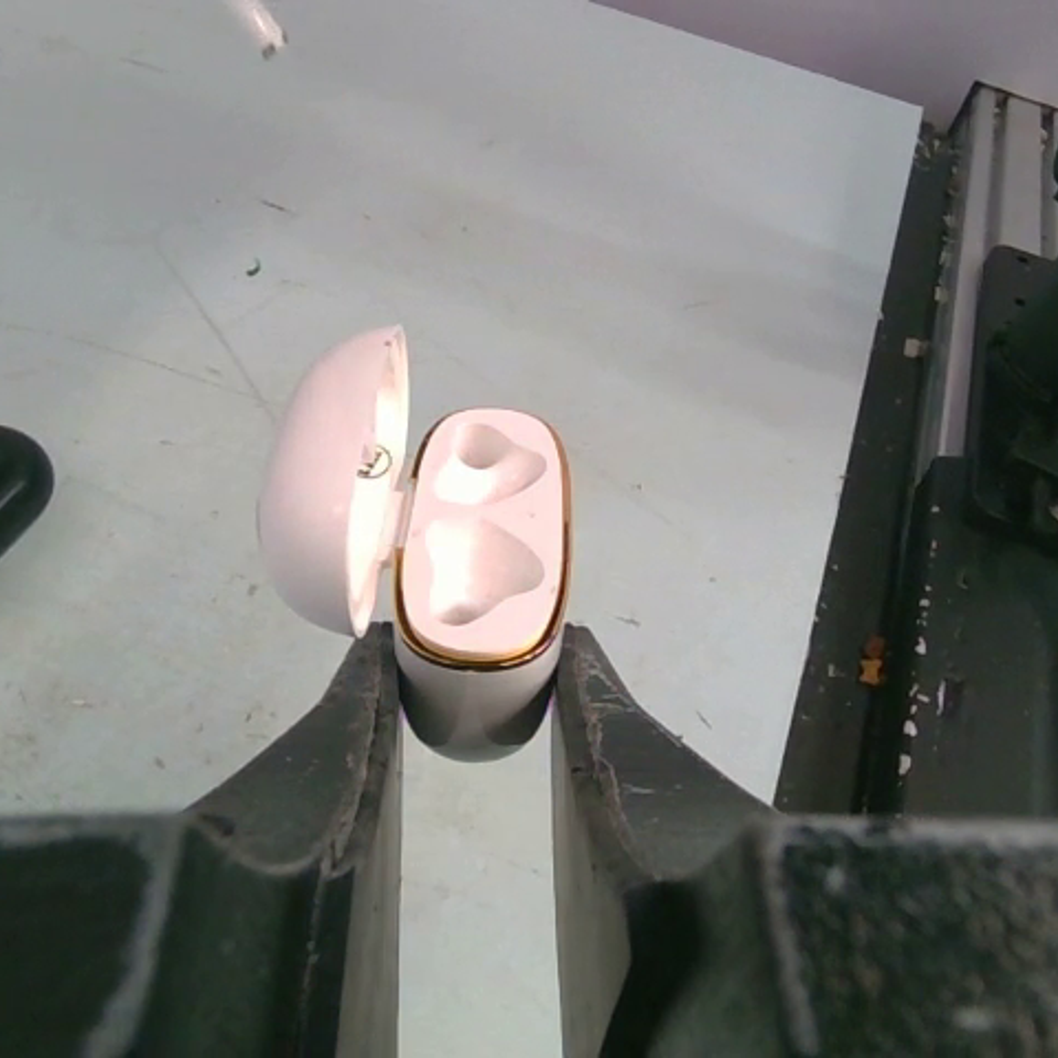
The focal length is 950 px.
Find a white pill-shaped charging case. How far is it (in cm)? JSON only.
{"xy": [463, 519], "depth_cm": 12.7}
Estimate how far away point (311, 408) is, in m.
0.12
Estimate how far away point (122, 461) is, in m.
0.32
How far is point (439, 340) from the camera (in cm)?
37.8
